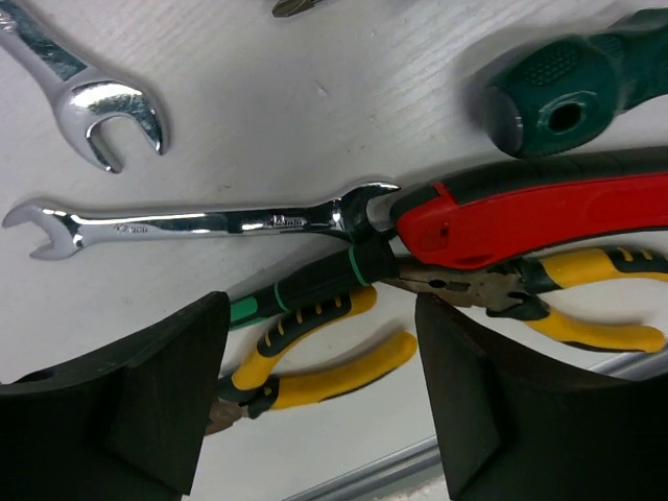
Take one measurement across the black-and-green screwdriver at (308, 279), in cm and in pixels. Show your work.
True span ≈ 1.5 cm
Endpoints: (304, 266), (316, 302)
Span in the image = √((316 − 304)² + (302 − 266)²) = 38 px
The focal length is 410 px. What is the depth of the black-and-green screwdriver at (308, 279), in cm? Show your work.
Depth = focal length × true span ÷ span in the image = 410 × 1.5 ÷ 38 = 16.2 cm
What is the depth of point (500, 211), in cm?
14.2
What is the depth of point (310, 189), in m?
0.152
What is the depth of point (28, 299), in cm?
16.8
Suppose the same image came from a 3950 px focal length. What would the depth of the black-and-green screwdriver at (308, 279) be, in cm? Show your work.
Depth = focal length × true span ÷ span in the image = 3950 × 1.5 ÷ 38 = 155.9 cm
